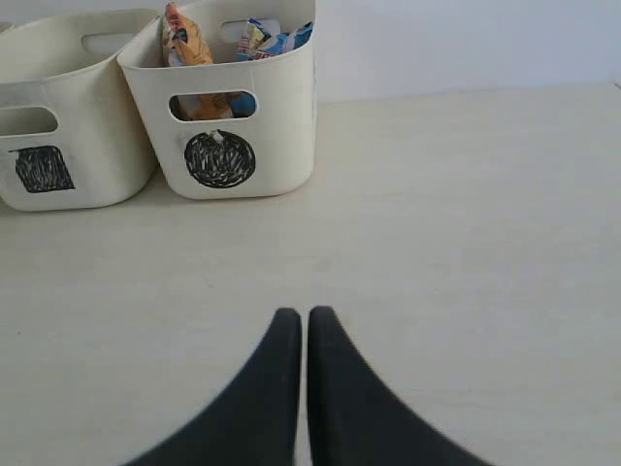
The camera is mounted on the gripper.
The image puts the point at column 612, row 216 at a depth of 42.2 cm.
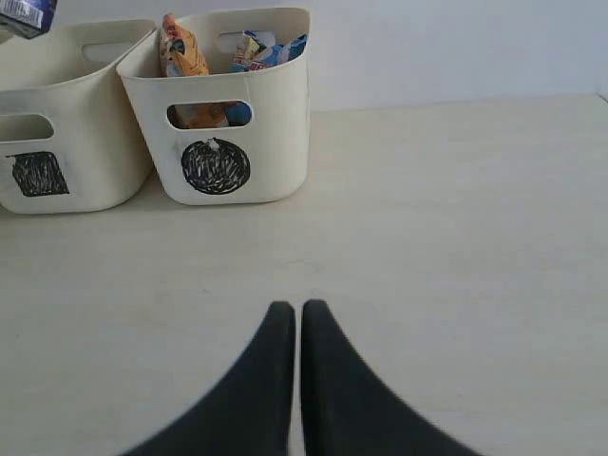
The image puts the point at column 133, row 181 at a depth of 50.5 cm.
